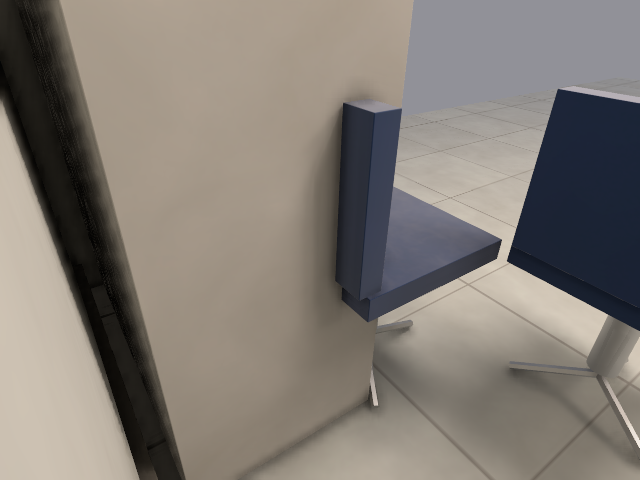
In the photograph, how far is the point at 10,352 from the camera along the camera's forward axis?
105 millimetres

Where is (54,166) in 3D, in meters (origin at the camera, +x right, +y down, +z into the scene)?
(-0.877, -0.243, 1.369)

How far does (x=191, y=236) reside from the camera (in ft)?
2.096

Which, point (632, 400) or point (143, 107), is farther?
point (632, 400)

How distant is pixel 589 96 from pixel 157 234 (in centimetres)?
81.7

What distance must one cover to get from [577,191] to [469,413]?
67.2cm

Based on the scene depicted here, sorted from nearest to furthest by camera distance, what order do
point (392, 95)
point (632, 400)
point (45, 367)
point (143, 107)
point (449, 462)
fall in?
point (45, 367)
point (143, 107)
point (392, 95)
point (449, 462)
point (632, 400)

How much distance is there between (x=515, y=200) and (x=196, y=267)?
7.178ft

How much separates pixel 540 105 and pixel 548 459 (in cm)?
438.9

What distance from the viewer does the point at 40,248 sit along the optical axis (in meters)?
0.316

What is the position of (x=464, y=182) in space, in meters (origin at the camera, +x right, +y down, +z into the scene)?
(0.908, -0.361, 2.606)

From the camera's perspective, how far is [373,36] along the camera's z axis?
0.672m

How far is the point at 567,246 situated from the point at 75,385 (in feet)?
3.141

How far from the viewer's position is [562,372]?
1.214 meters

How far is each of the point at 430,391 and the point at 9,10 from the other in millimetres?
1607

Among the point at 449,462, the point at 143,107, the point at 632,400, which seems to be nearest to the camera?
the point at 143,107

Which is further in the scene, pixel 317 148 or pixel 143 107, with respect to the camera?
pixel 317 148

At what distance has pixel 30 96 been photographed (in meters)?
1.253

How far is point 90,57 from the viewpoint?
1.534ft

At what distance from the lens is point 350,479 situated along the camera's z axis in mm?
1000

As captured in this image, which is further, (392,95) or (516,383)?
(516,383)

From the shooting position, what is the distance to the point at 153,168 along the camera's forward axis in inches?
22.09

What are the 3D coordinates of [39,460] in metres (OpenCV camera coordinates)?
(-0.066, 0.052, 0.097)
